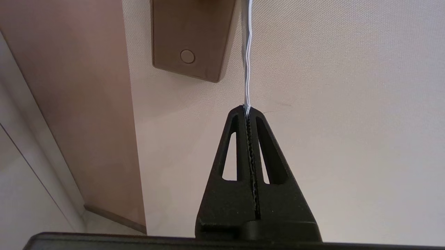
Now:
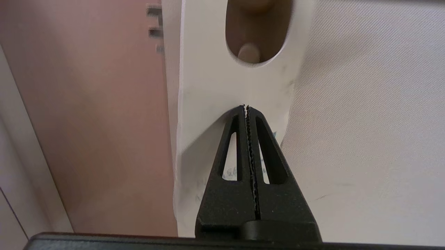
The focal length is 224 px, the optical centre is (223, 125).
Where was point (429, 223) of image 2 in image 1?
[343, 143]
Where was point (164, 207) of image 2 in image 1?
[133, 115]
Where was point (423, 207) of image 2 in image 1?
[341, 128]
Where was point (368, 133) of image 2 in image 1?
[307, 52]
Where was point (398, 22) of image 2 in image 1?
out of view
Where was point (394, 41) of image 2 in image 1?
out of view
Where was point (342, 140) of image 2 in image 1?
[283, 57]
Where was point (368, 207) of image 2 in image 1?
[298, 123]
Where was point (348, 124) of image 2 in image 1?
[290, 40]
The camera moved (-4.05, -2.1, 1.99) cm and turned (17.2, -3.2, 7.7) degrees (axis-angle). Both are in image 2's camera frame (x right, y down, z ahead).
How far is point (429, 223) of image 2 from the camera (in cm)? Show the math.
Same point in image 1: (343, 143)
Lens distortion: small
With the camera's turn undone = (343, 143) rotated by (-17.2, 3.2, -7.7) degrees = (374, 197)
Shift in x = 374 - 429 = -55 px
Pixels from centre = 374 - 223 = 151 px
Depth = (focal length * move right - pixels from centre * move ahead) / shift = (224 * (-4.05) - 151 * 1.99) / (-55) = (-907.2 - 300.49) / (-55) = -1207.69 / (-55) = 22.0 cm
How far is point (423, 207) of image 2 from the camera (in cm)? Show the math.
Same point in image 1: (341, 128)
Lens distortion: small
With the camera's turn undone = (341, 128) rotated by (-17.2, 3.2, -7.7) degrees = (367, 180)
Shift in x = 367 - 423 = -56 px
Pixels from centre = 367 - 223 = 144 px
Depth = (focal length * move right - pixels from centre * move ahead) / shift = (224 * (-4.05) - 144 * 1.99) / (-56) = (-907.2 - 286.56) / (-56) = -1193.76 / (-56) = 21.3 cm
